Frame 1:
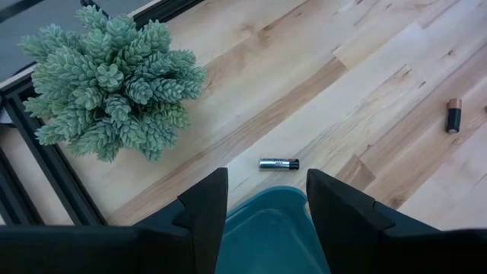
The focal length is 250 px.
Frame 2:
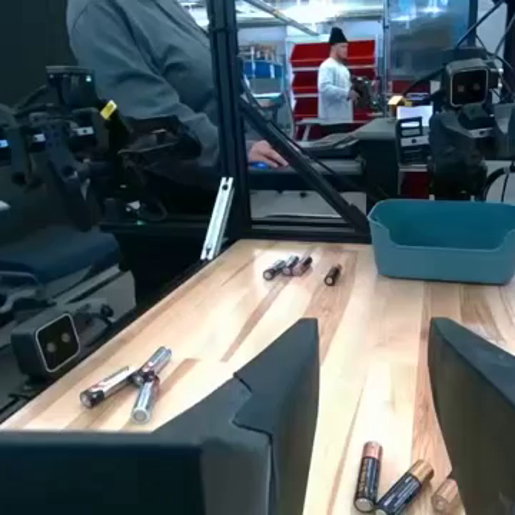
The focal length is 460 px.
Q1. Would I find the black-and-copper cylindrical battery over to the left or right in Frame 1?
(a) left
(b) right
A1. b

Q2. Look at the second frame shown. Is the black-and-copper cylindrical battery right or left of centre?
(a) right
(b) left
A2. a

